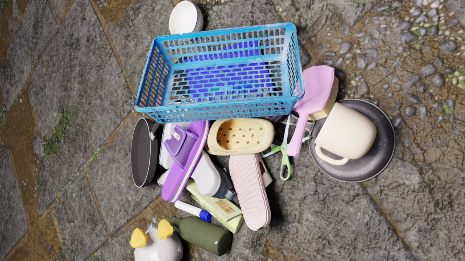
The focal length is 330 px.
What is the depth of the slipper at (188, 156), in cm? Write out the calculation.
Opposite edges: (192, 121), (163, 200)
Physical size across the view ≈ 23.5 cm
Size in the image = √((192 - 163)² + (200 - 121)²) = 84 px
Depth = focal length · physical size / size in the image = 330 · 23.5 / 84 = 92.3 cm
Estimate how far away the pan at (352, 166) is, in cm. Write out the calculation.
Opposite edges: (308, 140), (395, 140)
Physical size across the view ≈ 20.4 cm
Size in the image = 395 - 308 = 87 px
Depth = focal length · physical size / size in the image = 330 · 20.4 / 87 = 77.4 cm
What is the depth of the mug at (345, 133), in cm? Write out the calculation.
Opposite edges: (359, 112), (331, 164)
Physical size across the view ≈ 11.9 cm
Size in the image = √((359 - 331)² + (164 - 112)²) = 59 px
Depth = focal length · physical size / size in the image = 330 · 11.9 / 59 = 66.6 cm
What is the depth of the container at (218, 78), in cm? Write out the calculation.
Opposite edges: (134, 99), (303, 82)
Physical size across the view ≈ 40.1 cm
Size in the image = √((303 - 134)² + (99 - 82)²) = 170 px
Depth = focal length · physical size / size in the image = 330 · 40.1 / 170 = 77.8 cm
